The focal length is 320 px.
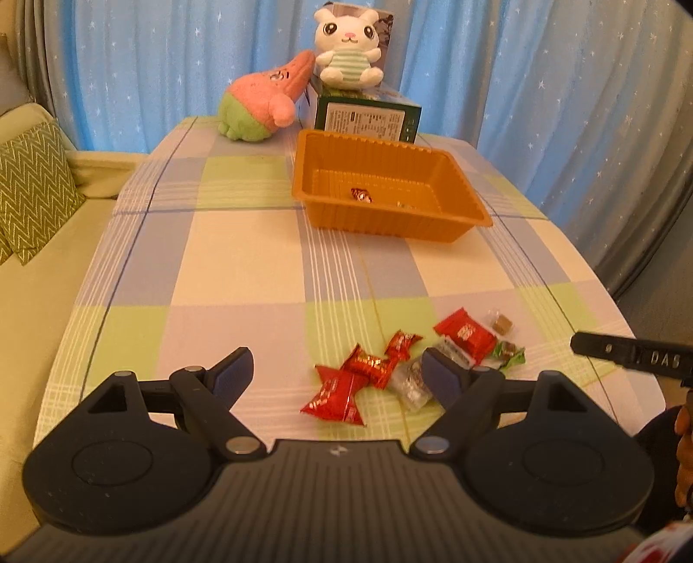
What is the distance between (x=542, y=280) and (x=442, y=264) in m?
0.180

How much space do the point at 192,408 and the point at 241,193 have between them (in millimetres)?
437

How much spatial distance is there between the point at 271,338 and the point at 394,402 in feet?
0.427

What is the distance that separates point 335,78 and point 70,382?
23.13 inches

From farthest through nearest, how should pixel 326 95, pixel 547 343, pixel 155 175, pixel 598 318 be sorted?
pixel 326 95 > pixel 155 175 > pixel 598 318 > pixel 547 343

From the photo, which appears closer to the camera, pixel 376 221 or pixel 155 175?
pixel 376 221

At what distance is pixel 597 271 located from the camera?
3.392 ft

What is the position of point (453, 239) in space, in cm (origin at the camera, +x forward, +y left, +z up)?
(44.7, -16.7, 5.0)

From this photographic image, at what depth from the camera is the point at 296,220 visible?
1.437 ft

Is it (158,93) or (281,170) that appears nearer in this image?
(281,170)

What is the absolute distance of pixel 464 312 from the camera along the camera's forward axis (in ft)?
1.130

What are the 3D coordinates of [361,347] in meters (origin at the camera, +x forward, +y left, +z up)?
(0.311, -0.023, -0.072)

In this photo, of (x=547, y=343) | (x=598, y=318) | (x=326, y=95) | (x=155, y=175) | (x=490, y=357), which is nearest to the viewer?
(x=490, y=357)

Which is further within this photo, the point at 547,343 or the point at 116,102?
the point at 116,102

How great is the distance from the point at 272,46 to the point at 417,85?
442 millimetres

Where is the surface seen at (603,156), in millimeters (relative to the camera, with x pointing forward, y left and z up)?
(812, -952, 421)

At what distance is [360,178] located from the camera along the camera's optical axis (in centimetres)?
53.7

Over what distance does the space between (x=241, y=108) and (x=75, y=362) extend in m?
0.517

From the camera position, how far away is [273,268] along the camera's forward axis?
1.211 feet

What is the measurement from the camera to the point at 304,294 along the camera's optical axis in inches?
13.74

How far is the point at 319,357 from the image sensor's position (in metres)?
0.296

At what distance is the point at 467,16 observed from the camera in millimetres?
623

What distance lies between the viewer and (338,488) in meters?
0.049
